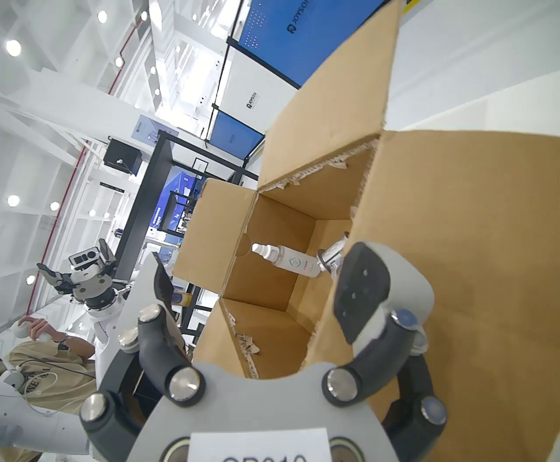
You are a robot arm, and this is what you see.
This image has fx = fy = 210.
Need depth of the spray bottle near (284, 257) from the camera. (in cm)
36.5 centimetres, roughly.
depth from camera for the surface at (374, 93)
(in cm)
Around 15.2 centimetres.
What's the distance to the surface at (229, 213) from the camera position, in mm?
About 433 millimetres from the camera.
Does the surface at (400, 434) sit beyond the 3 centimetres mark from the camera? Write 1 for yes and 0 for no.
1
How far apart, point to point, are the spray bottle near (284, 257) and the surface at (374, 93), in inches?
Close to 10.5 inches.
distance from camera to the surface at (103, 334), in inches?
19.4 inches, roughly.
